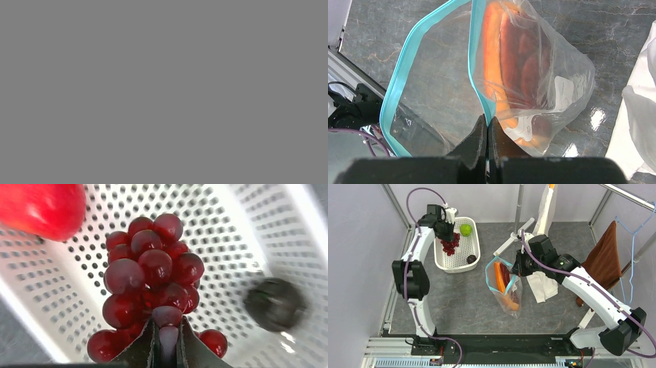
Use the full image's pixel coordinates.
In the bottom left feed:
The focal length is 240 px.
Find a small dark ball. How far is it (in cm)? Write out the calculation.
Pixel: (275, 303)
Endpoints: (259, 282), (293, 328)
Apparent size = √((293 − 259)² + (328 − 282)²) = 57 px
Real size ≈ 6.0 cm
Distance from the camera = focal length × real size / apparent size = 240 × 6.0 / 57 = 25.3 cm
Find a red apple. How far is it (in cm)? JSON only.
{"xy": [37, 195], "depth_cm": 20.3}
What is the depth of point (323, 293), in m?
0.22
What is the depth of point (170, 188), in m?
0.27
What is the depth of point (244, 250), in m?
0.28
